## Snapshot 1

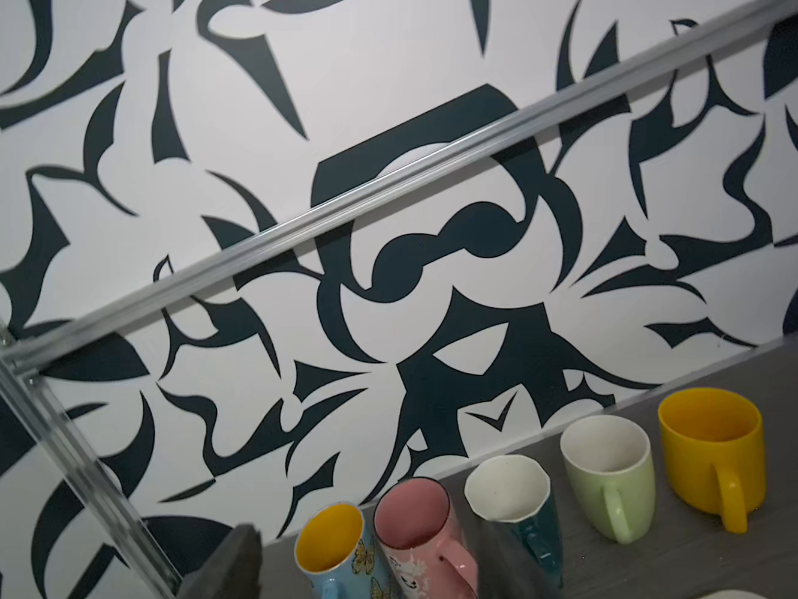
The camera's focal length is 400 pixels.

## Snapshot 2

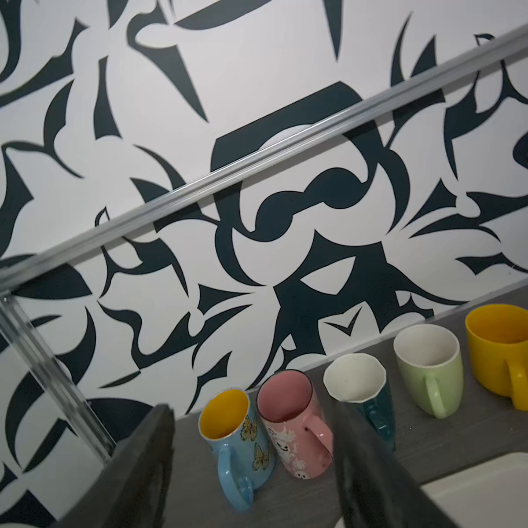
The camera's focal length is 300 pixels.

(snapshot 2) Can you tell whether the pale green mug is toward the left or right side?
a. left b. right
b.

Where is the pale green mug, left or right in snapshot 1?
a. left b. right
b.

